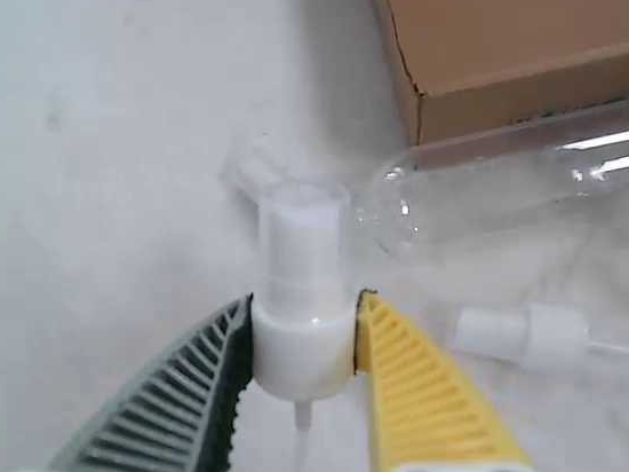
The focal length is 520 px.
Q: Give the 3D distance separating the spot at column 621, row 123 and the cardboard box at pixel column 528, row 96.
A: Just about 0.043 m.
Q: What's the straight distance from the spot at column 376, row 32 over to the spot at column 444, row 402?
A: About 0.185 m.
Q: Estimate the distance from the camera to the cardboard box at pixel column 528, row 96.
A: Roughly 0.179 m from the viewpoint.
Q: Give me the direct distance from the spot at column 18, row 157 to the spot at column 114, row 61.
A: Approximately 0.063 m.
Q: Is the spot at column 114, row 61 in excess of 0.2 m from the lens?
A: yes
Q: ok so the spot at column 56, row 424 and the spot at column 18, row 157, which one is further away from the camera in this shot
A: The spot at column 18, row 157 is deeper.
Q: Quick check: how far is the spot at column 604, row 33 from the spot at column 56, row 424?
A: They're about 0.262 m apart.
Q: What depth would a depth sensor at the camera report for the spot at column 444, row 402?
A: Its depth is about 0.093 m.
